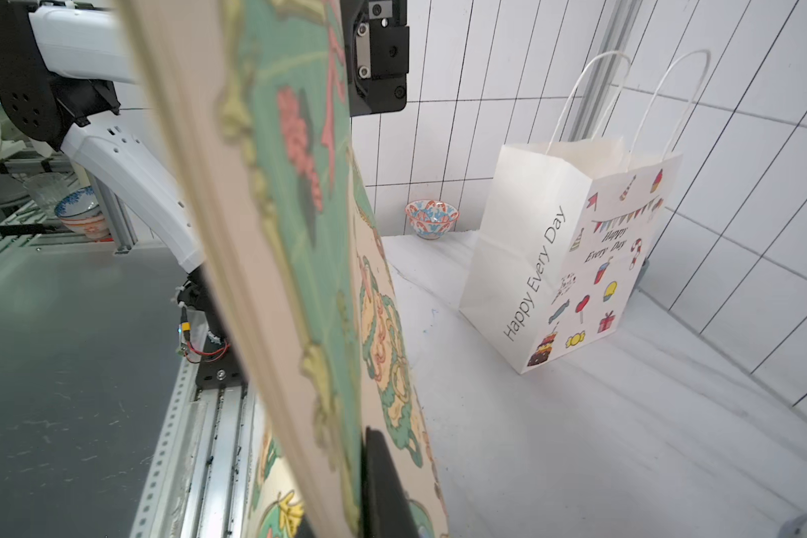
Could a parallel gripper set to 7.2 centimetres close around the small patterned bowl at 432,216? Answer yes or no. no
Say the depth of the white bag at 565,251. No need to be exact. approx. 39 centimetres
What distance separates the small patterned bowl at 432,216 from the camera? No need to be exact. approx. 77 centimetres
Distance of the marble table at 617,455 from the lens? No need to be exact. approx. 39 centimetres
